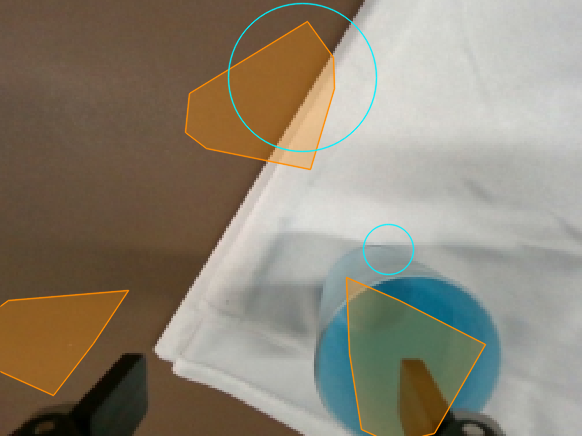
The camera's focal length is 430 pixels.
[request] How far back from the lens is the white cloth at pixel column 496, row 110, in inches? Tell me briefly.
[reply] The white cloth at pixel column 496, row 110 sits about 9.2 inches away.
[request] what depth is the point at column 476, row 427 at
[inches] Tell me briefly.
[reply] Approximately 4.1 inches.
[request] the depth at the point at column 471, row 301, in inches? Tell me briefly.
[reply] 8.7 inches, roughly.
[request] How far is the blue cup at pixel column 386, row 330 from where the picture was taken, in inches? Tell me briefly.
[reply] Roughly 9.8 inches.
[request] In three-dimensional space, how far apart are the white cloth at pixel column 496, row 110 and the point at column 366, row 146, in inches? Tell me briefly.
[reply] The distance is about 2.9 inches.
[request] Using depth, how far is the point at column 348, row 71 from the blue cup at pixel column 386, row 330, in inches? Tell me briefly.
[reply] Around 5.8 inches, point to point.
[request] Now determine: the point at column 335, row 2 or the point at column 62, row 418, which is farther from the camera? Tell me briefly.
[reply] The point at column 335, row 2 is more distant.
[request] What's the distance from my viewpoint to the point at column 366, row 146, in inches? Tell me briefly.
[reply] Approximately 9.3 inches.
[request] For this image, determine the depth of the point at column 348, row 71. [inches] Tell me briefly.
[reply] Maybe 9.1 inches.
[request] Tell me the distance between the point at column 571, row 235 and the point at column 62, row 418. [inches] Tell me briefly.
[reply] Approximately 10.3 inches.
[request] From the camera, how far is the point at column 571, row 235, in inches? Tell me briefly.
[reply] Somewhere near 9.7 inches.
